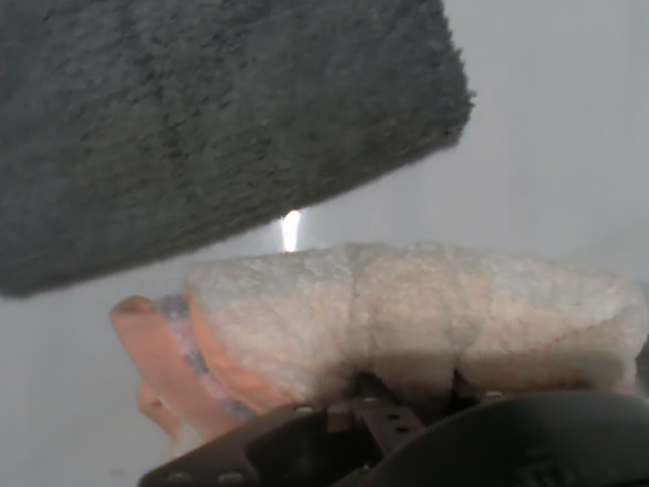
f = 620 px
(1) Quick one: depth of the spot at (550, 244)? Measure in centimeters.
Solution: Roughly 24.8 centimeters.
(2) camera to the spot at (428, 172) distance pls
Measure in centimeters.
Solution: Maybe 24.8 centimeters.
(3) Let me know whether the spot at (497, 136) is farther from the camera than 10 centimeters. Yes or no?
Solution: Yes.
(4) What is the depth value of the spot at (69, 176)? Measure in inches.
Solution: Looks like 8.2 inches.
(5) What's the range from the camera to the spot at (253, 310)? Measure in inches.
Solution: About 6.2 inches from the camera.
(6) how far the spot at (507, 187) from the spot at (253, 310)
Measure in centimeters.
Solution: Looks like 13.4 centimeters.
